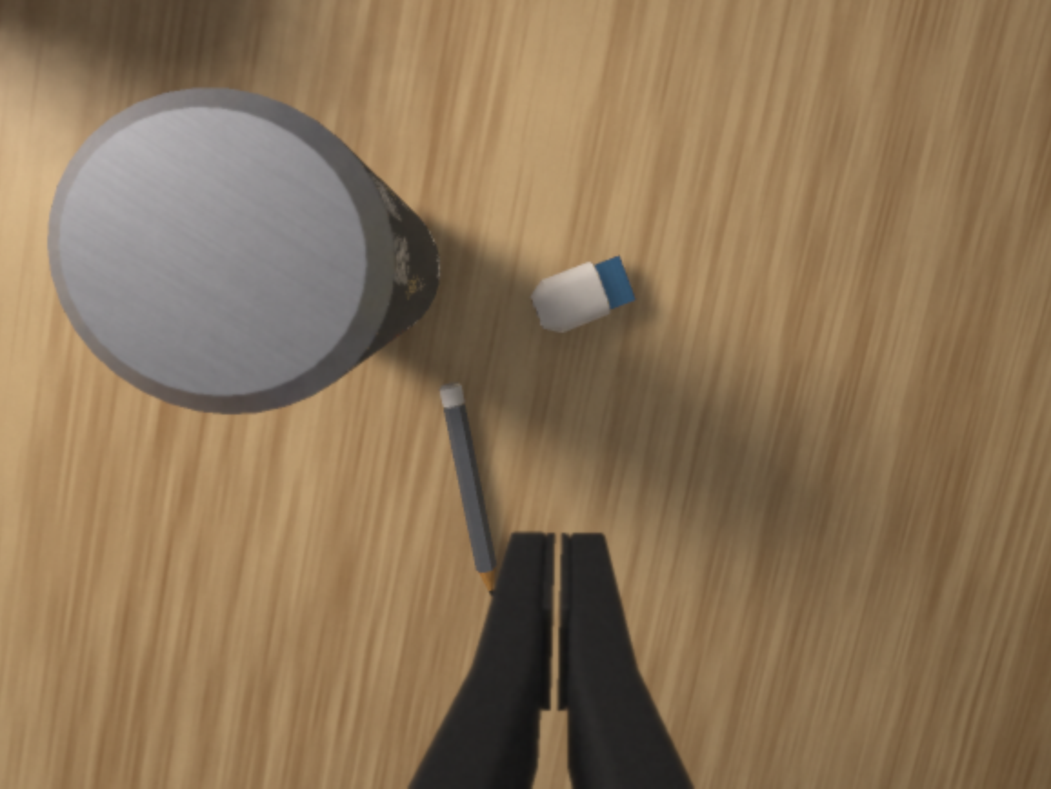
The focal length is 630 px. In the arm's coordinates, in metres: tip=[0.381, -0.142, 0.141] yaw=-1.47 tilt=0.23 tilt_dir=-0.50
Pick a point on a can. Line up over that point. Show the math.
Can: at (233, 251)
Where the gripper would land: (507, 382)
Error right in the picture: about -0.049 m
Error up in the picture: about 0.043 m
Picture right, in the arm's axes = (cos(yaw), sin(yaw)) = (cos(-1.47), sin(-1.47)) = (0.101, -0.995)
Picture up, in the arm's axes = (-sin(yaw), cos(yaw)) = (0.995, 0.101)
Move = error right * picture right + error up * picture up = -0.049 * (0.101, -0.995) + 0.043 * (0.995, 0.101) = (0.038, 0.053) m
New position = tip + move = (0.381, -0.142) + (0.038, 0.053) = (0.419, -0.089) m
Distance to move = sqrt(0.038^2 + 0.053^2) = 0.065 m
Lined up to begin with (within 0.02 m)? 0.065 >= 0.02, so no
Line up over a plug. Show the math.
Plug: at (580, 295)
Where the gripper would land: (507, 382)
Error right in the picture: about 0.026 m
Error up in the picture: about 0.036 m
Picture right, in the arm's axes = (cos(yaw), sin(yaw)) = (cos(-1.47), sin(-1.47)) = (0.101, -0.995)
Picture up, in the arm's axes = (-sin(yaw), cos(yaw)) = (0.995, 0.101)
Move = error right * picture right + error up * picture up = 0.026 * (0.101, -0.995) + 0.036 * (0.995, 0.101) = (0.038, -0.022) m
New position = tip + move = (0.381, -0.142) + (0.038, -0.022) = (0.419, -0.164) m
Distance to move = sqrt(0.038^2 + (-0.022)^2) = 0.044 m
Lined up to begin with (within 0.02 m)? 0.044 >= 0.02, so no
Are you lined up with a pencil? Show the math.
Pencil: at (470, 482)
Where the gripper would land: (507, 382)
Error right in the picture: about -0.014 m
Error up in the picture: about -0.037 m
Picture right, in the arm's axes = (cos(yaw), sin(yaw)) = (cos(-1.47), sin(-1.47)) = (0.101, -0.995)
Picture up, in the arm's axes = (-sin(yaw), cos(yaw)) = (0.995, 0.101)
Move = error right * picture right + error up * picture up = -0.014 * (0.101, -0.995) + (-0.037) * (0.995, 0.101) = (-0.038, 0.010) m
New position = tip + move = (0.381, -0.142) + (-0.038, 0.010) = (0.343, -0.132) m
Distance to move = sqrt((-0.038)^2 + 0.010^2) = 0.039 m
Lined up (within 0.02 m)? 0.039 >= 0.02, so no
